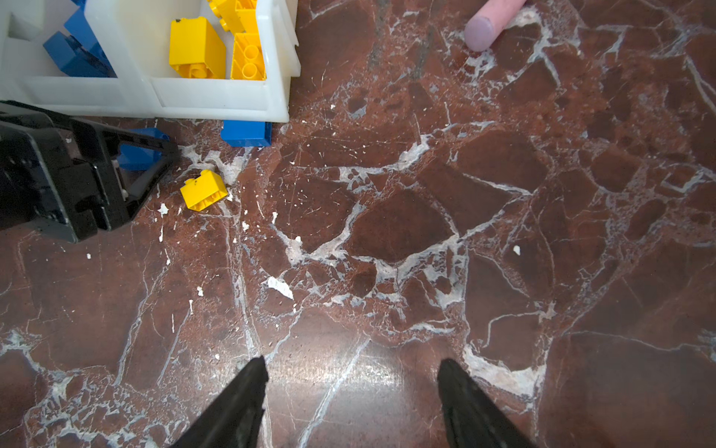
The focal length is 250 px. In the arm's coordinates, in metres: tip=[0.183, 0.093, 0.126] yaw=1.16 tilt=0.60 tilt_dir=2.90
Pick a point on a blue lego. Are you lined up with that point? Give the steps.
Blue lego: at (242, 134)
Going straight down, the gripper lands at: (363, 307)
Error right in the picture ~ -0.104 m
Error up in the picture ~ 0.141 m
Picture right, in the arm's axes = (cos(yaw), sin(yaw)) = (cos(1.16), sin(1.16)) = (0.399, 0.917)
Picture up, in the arm's axes = (-sin(yaw), cos(yaw)) = (-0.917, 0.399)
Move = error right * picture right + error up * picture up = -0.104 * (0.399, 0.917) + 0.141 * (-0.917, 0.399) = (-0.171, -0.039) m
New position = tip + move = (0.183, 0.093) + (-0.171, -0.039) = (0.012, 0.054) m
Length of the move = sqrt((-0.171)**2 + (-0.039)**2) = 0.175 m
Lined up (within 0.02 m)? 0.175 >= 0.02, so no
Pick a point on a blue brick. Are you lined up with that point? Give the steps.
Blue brick: at (75, 25)
Going straight down, the gripper lands at: (363, 307)
Error right in the picture ~ -0.250 m
Error up in the picture ~ 0.234 m
Picture right, in the arm's axes = (cos(yaw), sin(yaw)) = (cos(1.16), sin(1.16)) = (0.399, 0.917)
Picture up, in the arm's axes = (-sin(yaw), cos(yaw)) = (-0.917, 0.399)
Move = error right * picture right + error up * picture up = -0.250 * (0.399, 0.917) + 0.234 * (-0.917, 0.399) = (-0.314, -0.136) m
New position = tip + move = (0.183, 0.093) + (-0.314, -0.136) = (-0.131, -0.043) m
Length of the move = sqrt((-0.314)**2 + (-0.136)**2) = 0.342 m
Lined up (within 0.02 m)? 0.342 >= 0.02, so no
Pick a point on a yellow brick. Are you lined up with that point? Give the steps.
Yellow brick: at (197, 49)
Going straight down, the gripper lands at: (363, 307)
Error right in the picture ~ -0.134 m
Error up in the picture ~ 0.203 m
Picture right, in the arm's axes = (cos(yaw), sin(yaw)) = (cos(1.16), sin(1.16)) = (0.399, 0.917)
Picture up, in the arm's axes = (-sin(yaw), cos(yaw)) = (-0.917, 0.399)
Move = error right * picture right + error up * picture up = -0.134 * (0.399, 0.917) + 0.203 * (-0.917, 0.399) = (-0.240, -0.042) m
New position = tip + move = (0.183, 0.093) + (-0.240, -0.042) = (-0.057, 0.051) m
Length of the move = sqrt((-0.240)**2 + (-0.042)**2) = 0.244 m
Lined up (within 0.02 m)? 0.244 >= 0.02, so no
